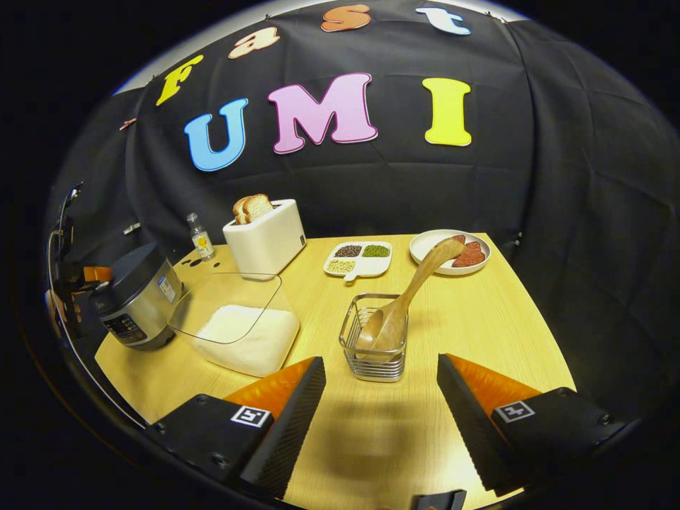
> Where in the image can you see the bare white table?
Not in view
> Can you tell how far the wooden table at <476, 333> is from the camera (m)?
0.29 m
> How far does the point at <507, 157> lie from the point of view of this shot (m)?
0.58 m
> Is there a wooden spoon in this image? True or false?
True
